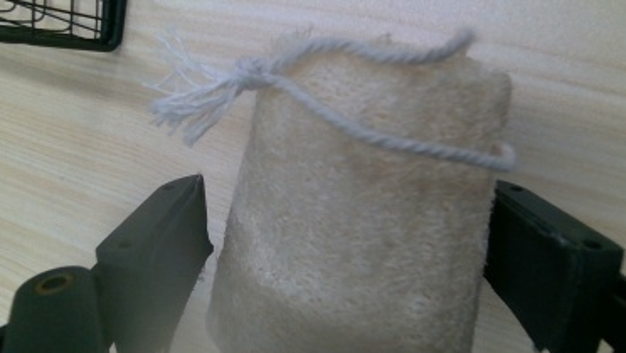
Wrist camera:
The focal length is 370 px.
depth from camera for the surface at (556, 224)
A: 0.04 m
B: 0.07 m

B

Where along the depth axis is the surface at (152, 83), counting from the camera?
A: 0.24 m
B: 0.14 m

B

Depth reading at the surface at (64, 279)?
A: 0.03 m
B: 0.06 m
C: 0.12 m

B

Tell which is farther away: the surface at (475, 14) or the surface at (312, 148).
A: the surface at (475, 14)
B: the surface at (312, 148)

A

